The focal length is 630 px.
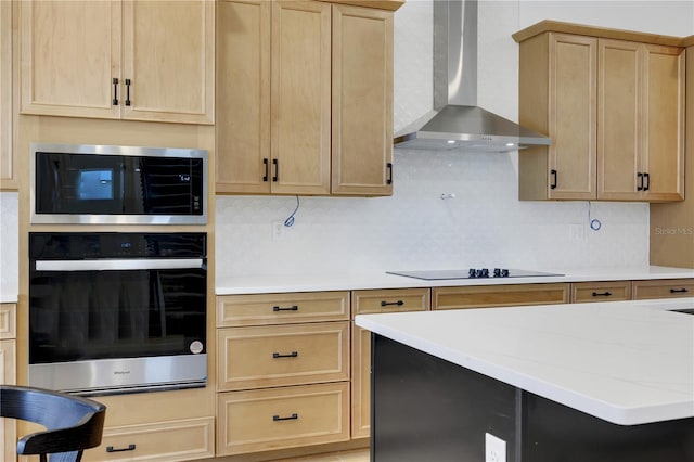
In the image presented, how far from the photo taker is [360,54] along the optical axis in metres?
3.67

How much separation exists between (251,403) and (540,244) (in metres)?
2.46

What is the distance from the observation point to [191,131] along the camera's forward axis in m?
3.11

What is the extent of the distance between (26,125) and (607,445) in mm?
2710

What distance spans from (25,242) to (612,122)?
372 centimetres

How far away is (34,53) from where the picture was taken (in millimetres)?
2855

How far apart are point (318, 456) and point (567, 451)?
2.34 meters

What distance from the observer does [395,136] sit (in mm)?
3898

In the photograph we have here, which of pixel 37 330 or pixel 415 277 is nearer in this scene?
pixel 37 330

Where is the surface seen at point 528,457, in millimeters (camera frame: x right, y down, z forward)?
(372, 463, 1281)

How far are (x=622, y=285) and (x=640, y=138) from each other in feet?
3.82

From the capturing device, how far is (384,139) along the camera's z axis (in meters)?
3.71

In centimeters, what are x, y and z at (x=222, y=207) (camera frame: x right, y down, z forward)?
(-74, -14, 374)

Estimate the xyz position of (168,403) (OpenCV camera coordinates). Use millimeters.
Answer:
(-863, 836, 3025)

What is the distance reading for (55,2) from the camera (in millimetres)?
2885

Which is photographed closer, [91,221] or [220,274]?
[91,221]

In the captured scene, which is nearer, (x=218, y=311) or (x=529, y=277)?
(x=218, y=311)

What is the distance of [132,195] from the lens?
2.98 metres

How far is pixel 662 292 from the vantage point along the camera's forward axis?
4.05 metres

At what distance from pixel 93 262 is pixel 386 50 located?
2.04 m

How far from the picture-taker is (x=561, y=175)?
421 cm
